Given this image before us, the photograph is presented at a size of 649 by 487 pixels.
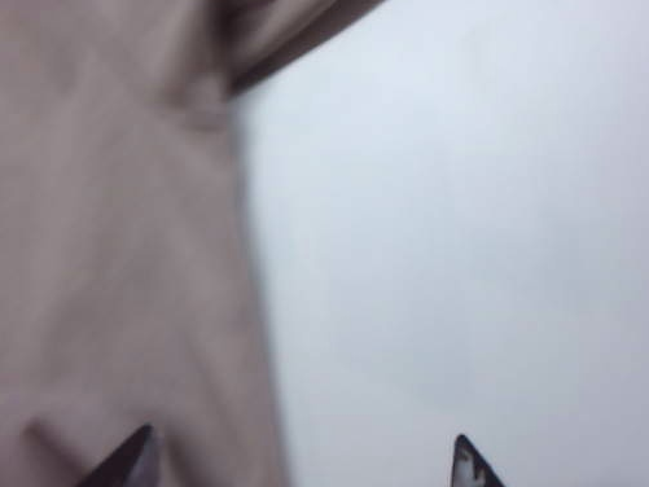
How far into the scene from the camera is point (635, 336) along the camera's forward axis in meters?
0.134

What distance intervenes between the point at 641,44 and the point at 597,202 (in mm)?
40

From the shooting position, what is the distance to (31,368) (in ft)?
0.714

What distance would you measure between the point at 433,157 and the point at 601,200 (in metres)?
0.044

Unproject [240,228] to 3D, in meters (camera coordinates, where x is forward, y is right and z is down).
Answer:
(0.184, -0.026, -0.005)

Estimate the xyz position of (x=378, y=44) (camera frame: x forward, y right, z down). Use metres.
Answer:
(0.167, 0.016, -0.057)

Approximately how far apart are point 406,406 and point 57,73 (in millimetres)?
174

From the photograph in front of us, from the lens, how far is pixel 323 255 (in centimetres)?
17.1

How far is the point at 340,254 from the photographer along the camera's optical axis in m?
0.168

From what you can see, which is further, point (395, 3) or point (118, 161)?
point (118, 161)

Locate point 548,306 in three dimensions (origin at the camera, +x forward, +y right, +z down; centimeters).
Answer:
(14.2, 5.5, 1.5)

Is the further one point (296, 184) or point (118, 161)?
point (118, 161)

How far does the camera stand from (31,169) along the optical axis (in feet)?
0.740

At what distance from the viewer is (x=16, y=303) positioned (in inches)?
8.81

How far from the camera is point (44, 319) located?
8.54 inches

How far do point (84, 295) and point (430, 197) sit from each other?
12.6 centimetres

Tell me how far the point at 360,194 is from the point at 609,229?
66mm

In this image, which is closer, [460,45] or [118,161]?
[460,45]

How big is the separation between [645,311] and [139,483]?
11.1 centimetres

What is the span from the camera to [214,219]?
0.188 m

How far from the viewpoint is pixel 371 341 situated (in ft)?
0.532
